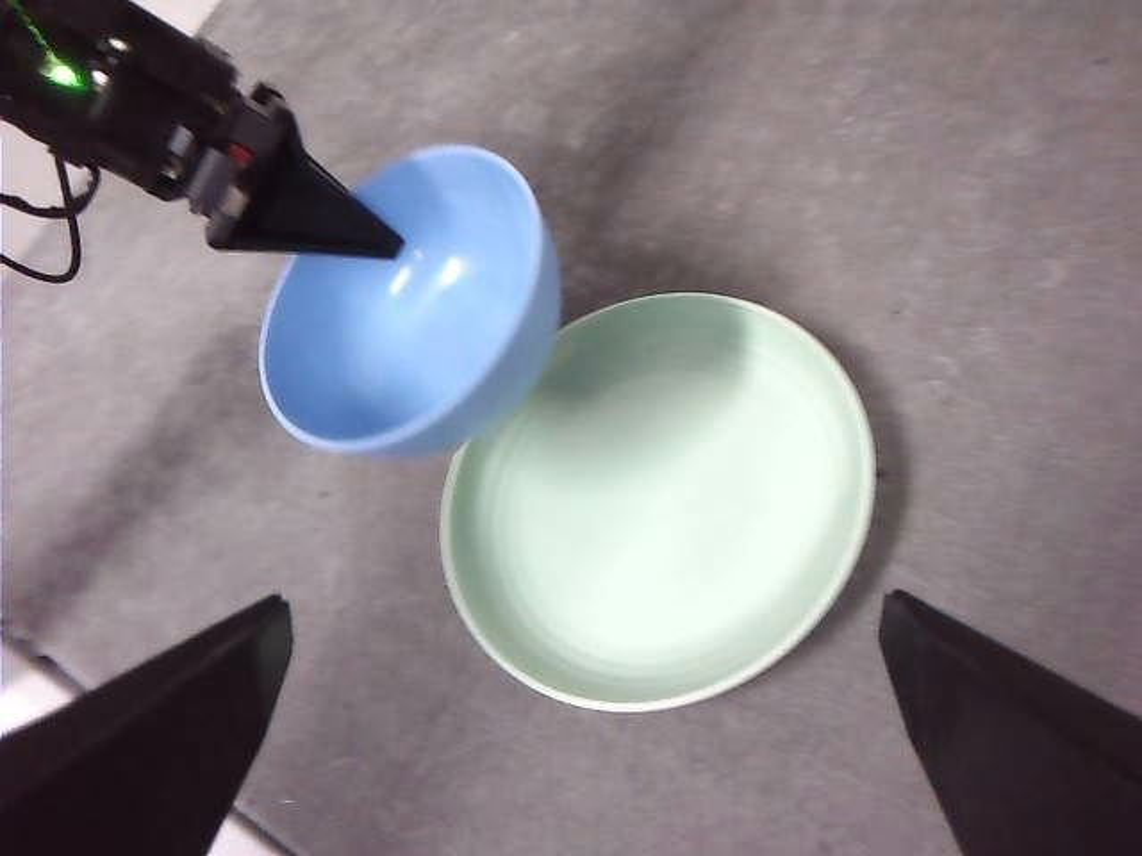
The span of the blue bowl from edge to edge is 5.5 inches.
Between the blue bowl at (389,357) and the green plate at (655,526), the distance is 6.1 inches.
